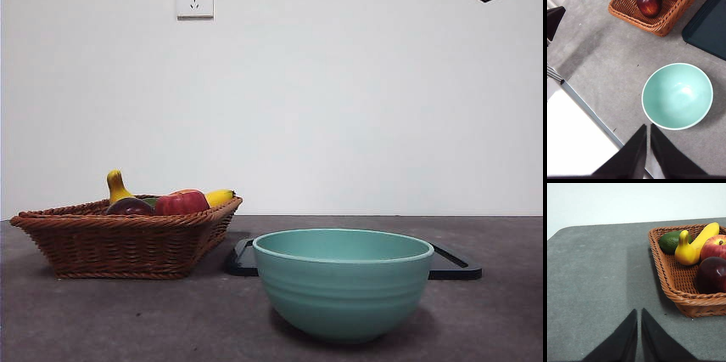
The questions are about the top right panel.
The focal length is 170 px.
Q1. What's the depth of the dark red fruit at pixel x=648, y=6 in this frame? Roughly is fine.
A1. 40 cm

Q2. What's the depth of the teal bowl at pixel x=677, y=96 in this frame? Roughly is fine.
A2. 34 cm

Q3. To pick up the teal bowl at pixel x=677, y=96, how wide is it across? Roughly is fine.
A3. 12 cm

